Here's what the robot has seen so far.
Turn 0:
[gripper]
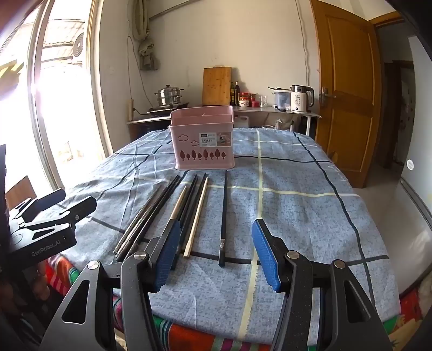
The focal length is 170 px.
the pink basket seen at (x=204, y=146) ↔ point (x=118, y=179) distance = 23.6 centimetres
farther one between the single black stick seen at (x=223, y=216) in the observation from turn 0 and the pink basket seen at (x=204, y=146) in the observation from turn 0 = the pink basket
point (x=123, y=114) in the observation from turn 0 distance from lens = 143.1 centimetres
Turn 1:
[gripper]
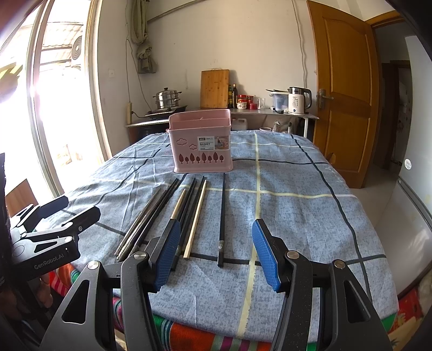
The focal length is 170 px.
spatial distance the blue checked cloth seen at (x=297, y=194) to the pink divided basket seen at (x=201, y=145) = 23.3 centimetres
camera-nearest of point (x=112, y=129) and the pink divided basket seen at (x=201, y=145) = the pink divided basket seen at (x=201, y=145)
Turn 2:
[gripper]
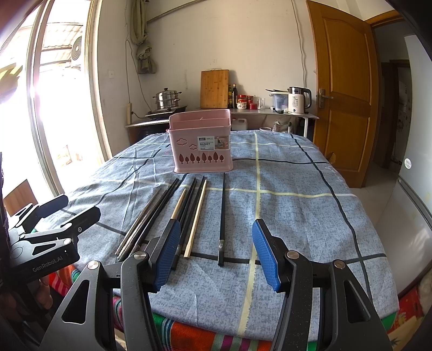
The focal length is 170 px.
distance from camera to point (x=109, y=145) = 135.4 centimetres
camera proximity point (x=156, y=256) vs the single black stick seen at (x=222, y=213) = point (x=156, y=256)
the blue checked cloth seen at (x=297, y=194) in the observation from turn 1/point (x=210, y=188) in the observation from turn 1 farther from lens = point (x=210, y=188) in the observation from turn 1
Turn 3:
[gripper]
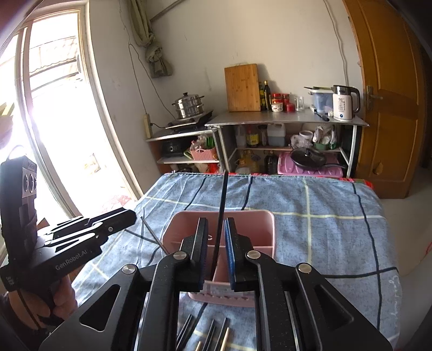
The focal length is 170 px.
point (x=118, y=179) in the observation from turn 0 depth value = 37.7 centimetres
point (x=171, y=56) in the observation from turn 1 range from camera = 149.2 centimetres
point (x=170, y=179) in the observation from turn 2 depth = 38.1 centimetres
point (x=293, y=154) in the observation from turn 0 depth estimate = 44.4 centimetres
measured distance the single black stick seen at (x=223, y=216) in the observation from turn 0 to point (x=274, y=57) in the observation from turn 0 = 178.8 centimetres
